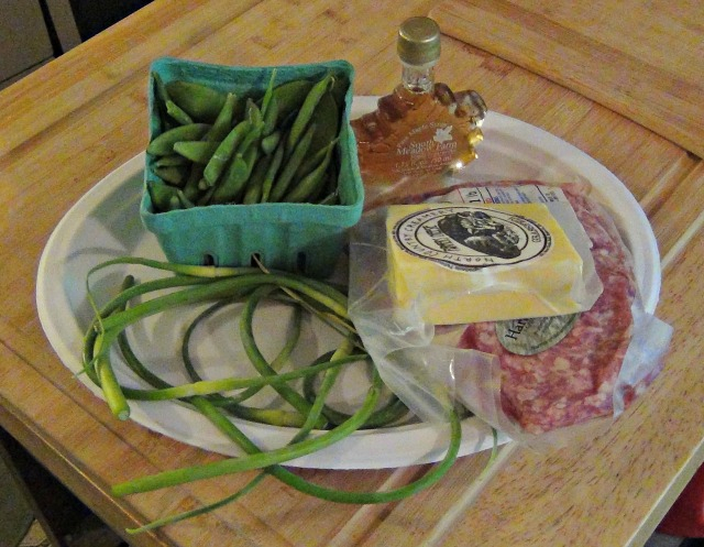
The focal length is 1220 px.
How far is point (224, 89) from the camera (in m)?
0.646
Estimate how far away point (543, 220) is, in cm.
60.7
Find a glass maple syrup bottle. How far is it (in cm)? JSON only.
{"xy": [416, 124], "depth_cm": 66.5}
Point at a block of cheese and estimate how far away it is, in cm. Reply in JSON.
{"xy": [481, 263], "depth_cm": 57.6}
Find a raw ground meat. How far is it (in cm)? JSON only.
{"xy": [581, 350], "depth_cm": 57.0}
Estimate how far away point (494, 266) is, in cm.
57.4
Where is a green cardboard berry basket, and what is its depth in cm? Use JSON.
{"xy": [259, 222], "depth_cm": 59.7}
